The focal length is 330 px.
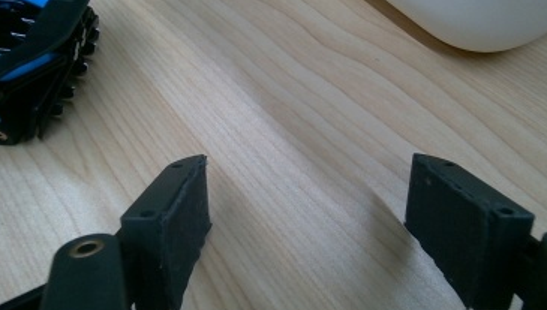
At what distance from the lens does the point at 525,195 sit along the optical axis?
11.5 centimetres

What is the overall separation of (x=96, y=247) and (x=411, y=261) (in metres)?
0.089

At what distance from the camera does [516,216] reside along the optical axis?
60 millimetres

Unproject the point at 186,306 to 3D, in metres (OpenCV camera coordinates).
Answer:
(-0.025, 0.044, 0.095)

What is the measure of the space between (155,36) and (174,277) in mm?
115

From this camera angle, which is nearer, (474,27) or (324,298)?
(324,298)

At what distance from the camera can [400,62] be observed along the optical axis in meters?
0.142

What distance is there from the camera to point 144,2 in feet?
0.506

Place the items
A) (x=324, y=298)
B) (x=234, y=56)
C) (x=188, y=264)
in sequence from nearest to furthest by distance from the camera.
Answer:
1. (x=188, y=264)
2. (x=324, y=298)
3. (x=234, y=56)

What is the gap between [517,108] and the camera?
132 millimetres

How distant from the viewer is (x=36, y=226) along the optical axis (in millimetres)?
104

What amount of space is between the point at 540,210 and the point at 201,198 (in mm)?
116

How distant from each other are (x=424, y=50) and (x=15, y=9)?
159mm

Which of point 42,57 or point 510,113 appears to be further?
point 510,113

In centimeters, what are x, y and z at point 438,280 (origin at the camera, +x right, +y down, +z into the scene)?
(5.1, 3.9, 10.0)

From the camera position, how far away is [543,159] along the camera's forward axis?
122 millimetres

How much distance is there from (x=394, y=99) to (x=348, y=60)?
2.7 centimetres

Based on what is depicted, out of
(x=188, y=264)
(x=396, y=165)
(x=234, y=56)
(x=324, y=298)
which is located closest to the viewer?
(x=188, y=264)

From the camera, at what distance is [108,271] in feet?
0.180

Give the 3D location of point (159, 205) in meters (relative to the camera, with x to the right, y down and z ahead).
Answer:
(-0.023, 0.010, 0.066)

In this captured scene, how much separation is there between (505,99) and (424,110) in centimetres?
3.7

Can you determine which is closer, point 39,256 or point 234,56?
point 39,256

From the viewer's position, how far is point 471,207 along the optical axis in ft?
0.217
